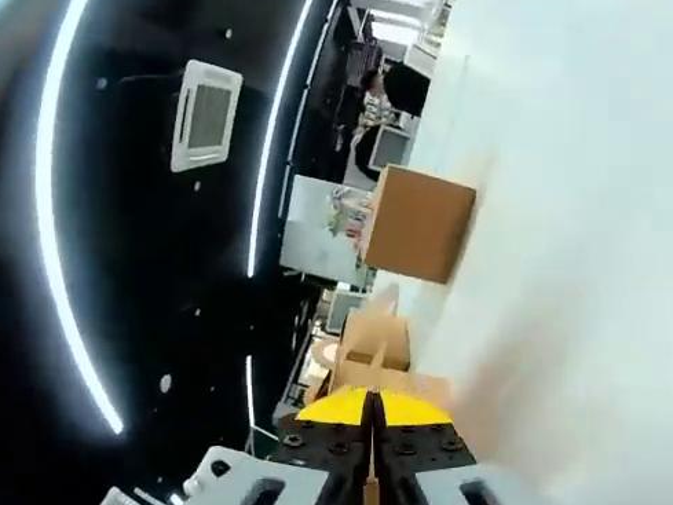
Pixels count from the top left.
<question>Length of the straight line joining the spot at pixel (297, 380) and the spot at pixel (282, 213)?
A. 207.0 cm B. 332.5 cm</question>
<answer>B.</answer>
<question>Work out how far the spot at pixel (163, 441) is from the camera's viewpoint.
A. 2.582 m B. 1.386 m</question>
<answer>A.</answer>
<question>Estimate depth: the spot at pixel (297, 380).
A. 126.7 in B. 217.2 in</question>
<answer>B.</answer>
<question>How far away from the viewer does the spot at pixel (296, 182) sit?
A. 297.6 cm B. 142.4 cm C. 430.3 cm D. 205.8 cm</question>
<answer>C.</answer>
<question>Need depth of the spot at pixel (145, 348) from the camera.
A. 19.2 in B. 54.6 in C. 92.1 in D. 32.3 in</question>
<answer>C.</answer>
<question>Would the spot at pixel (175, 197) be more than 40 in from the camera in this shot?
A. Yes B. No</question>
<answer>A.</answer>
